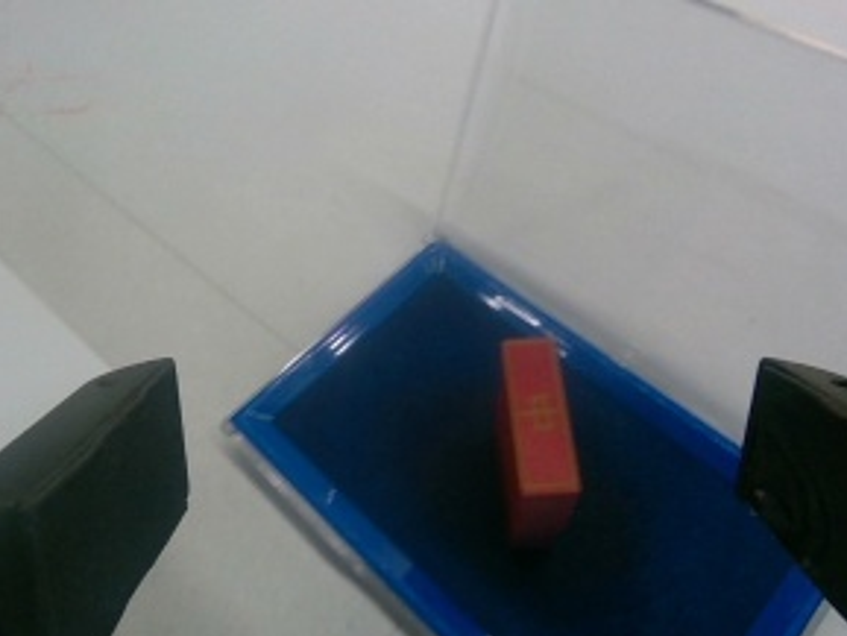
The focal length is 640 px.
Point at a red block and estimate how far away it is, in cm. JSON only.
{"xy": [534, 426], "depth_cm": 12.0}
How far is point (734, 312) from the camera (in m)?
0.191
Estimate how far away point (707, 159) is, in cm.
22.2
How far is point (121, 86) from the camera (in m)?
0.277
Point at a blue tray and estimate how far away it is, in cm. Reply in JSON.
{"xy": [660, 608], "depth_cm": 13.8}
